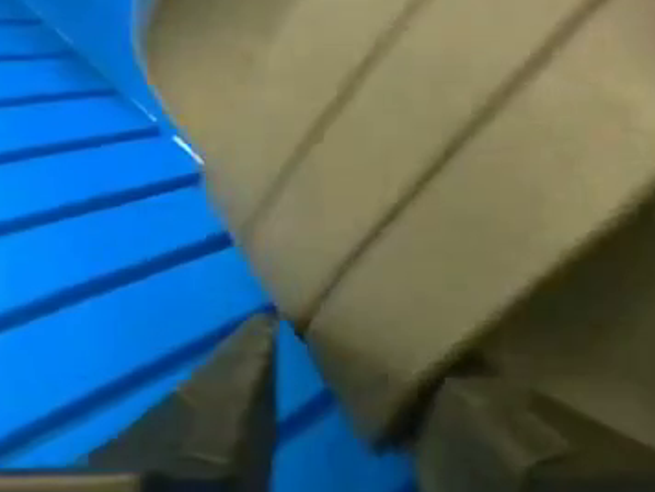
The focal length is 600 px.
depth of the point at 157,222 relative to the point at 471,411, how much more Answer: 11.9 centimetres.
I'm trying to figure out if the point at 354,470 or the point at 39,78 is closer to the camera. Which? Answer: The point at 354,470.
Looking at this photo, what's the depth of the point at 190,391? Answer: 7.2 centimetres.
Find the distance between the point at 586,23 and the camera. Answer: 8.1 centimetres.
Where along the depth axis is the point at 254,468, counting from the camera? Answer: 6.4 centimetres.
Distance between the point at 354,470 and the point at 254,468 please Answer: 9.8 centimetres.
